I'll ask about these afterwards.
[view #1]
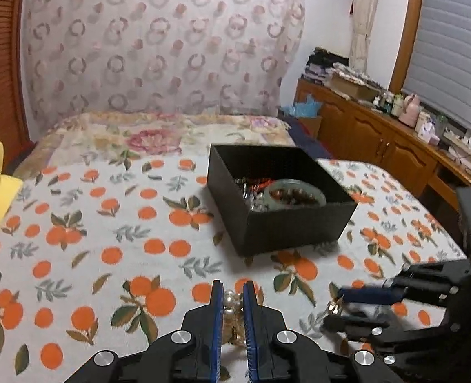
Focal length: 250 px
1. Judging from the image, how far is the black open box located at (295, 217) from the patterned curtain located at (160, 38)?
200 cm or so.
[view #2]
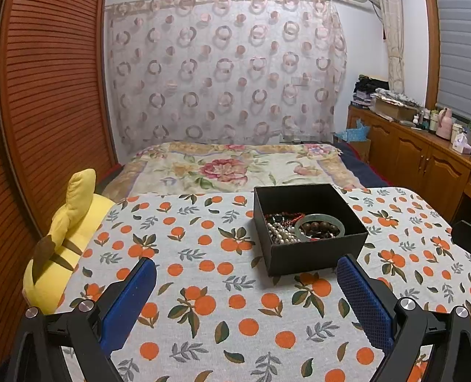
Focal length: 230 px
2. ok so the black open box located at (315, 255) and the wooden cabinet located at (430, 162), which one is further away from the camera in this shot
That would be the wooden cabinet.
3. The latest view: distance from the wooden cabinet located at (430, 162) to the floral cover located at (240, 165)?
My estimate is 129 cm.
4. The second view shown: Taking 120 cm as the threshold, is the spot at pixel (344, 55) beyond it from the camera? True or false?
true
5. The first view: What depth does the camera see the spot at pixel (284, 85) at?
I'd estimate 221 cm.
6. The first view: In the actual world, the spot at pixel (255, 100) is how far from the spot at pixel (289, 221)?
The distance is about 214 cm.
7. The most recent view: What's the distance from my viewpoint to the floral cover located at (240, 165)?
About 124 cm from the camera.
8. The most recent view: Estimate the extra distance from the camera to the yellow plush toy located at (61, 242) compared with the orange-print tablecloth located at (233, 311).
It's 16 cm farther away.
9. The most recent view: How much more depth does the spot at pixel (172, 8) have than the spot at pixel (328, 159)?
The spot at pixel (172, 8) sits 21 cm further back.
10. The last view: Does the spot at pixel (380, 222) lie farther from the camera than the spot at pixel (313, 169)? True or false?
false
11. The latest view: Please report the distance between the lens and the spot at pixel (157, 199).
Approximately 42 cm.
